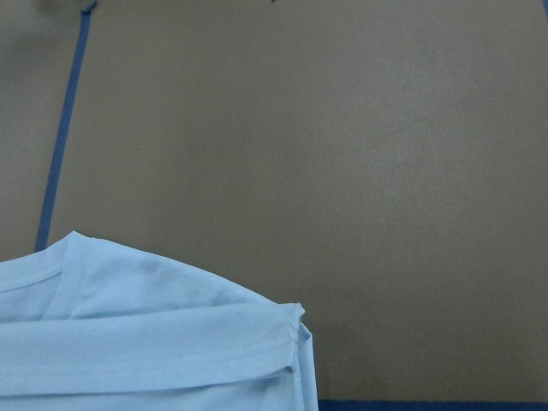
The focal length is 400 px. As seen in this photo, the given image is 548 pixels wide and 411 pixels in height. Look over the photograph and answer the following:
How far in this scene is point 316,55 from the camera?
325 millimetres

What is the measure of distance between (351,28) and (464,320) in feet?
0.785

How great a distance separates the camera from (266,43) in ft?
1.111

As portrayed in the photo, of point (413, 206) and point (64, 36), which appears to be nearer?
point (413, 206)

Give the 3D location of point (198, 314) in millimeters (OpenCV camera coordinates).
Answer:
(-52, 75, 268)

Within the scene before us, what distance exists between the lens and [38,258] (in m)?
0.307

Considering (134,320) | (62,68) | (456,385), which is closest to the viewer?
(456,385)

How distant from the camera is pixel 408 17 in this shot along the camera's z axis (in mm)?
321

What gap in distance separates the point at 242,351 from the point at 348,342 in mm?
67

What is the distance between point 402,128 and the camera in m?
0.290

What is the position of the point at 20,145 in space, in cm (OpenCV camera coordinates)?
(-22.5, -5.2, 35.0)

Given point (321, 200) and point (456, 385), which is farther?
point (321, 200)

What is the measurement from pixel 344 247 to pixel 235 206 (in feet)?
0.277

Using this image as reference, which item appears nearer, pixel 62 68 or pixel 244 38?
pixel 244 38

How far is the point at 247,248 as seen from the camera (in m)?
0.280

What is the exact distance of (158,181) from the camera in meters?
0.312

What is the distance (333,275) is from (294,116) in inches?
5.02

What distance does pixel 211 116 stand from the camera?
323mm

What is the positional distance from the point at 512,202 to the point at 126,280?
10.64 inches

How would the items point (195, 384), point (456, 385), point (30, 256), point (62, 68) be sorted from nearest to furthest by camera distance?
point (456, 385) → point (195, 384) → point (30, 256) → point (62, 68)

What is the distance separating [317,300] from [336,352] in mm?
34

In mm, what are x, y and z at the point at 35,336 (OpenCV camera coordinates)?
(-173, 95, 285)

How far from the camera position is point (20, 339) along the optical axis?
286 mm
